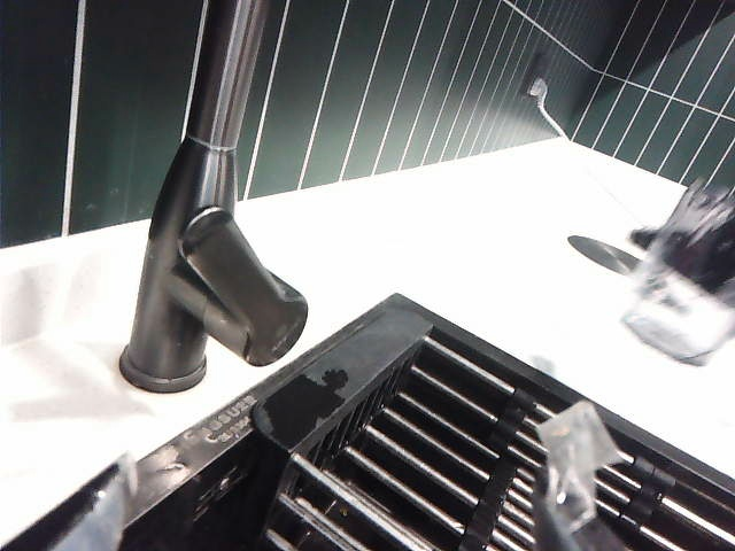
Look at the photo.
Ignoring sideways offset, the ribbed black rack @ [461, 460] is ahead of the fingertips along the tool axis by 23.3 cm.
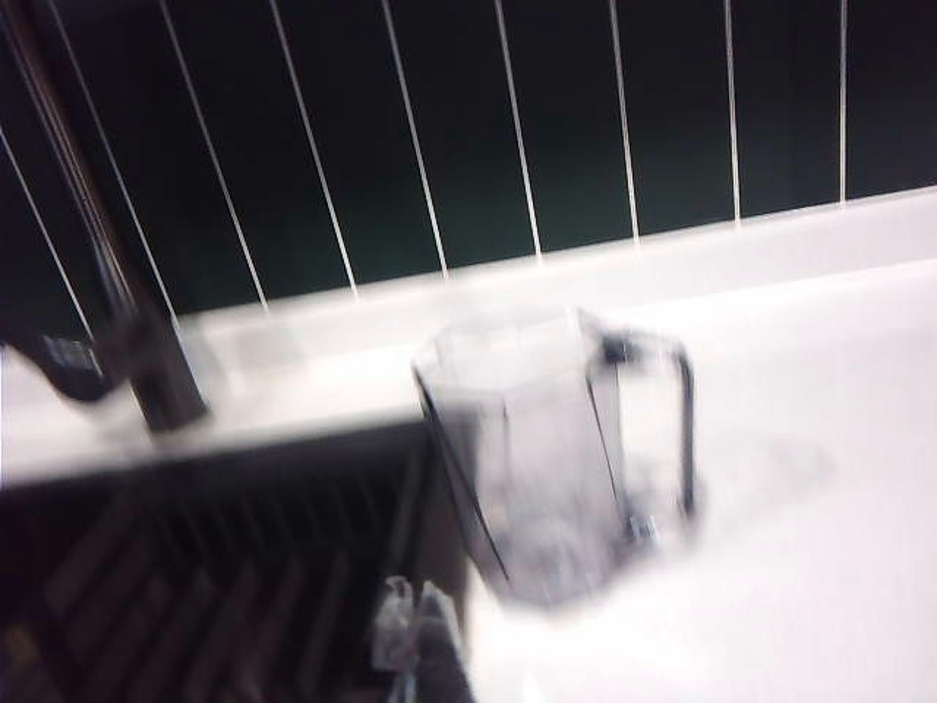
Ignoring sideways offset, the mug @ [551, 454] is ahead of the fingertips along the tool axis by 13.9 cm.
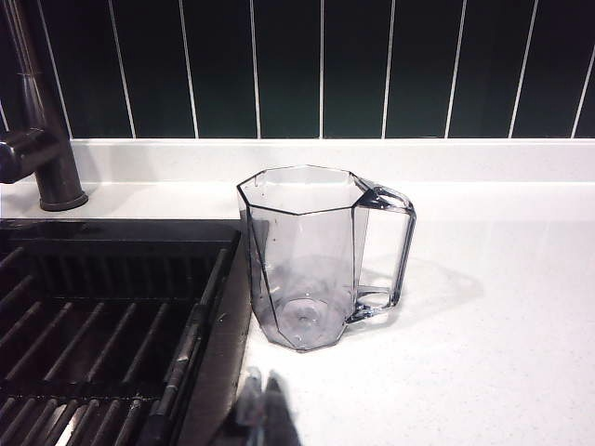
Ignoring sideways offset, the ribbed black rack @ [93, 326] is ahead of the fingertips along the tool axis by 21.4 cm.
